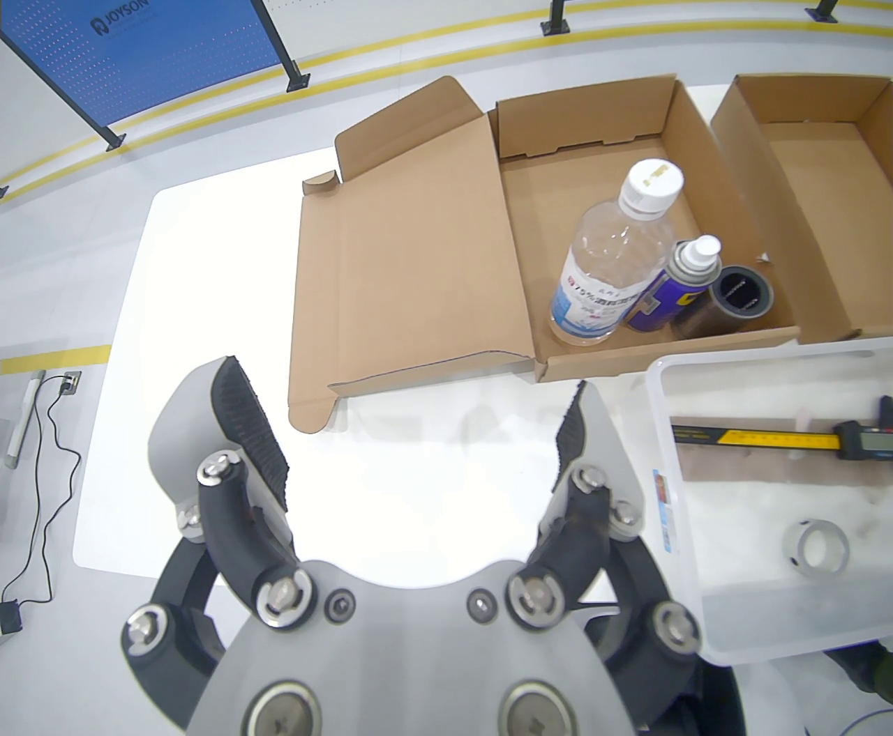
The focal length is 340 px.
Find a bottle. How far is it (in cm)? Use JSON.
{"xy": [624, 238], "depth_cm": 21.2}
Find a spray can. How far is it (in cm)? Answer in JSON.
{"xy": [693, 267], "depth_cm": 24.4}
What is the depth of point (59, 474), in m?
1.288
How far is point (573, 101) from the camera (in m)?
0.365
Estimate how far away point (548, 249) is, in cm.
38.3
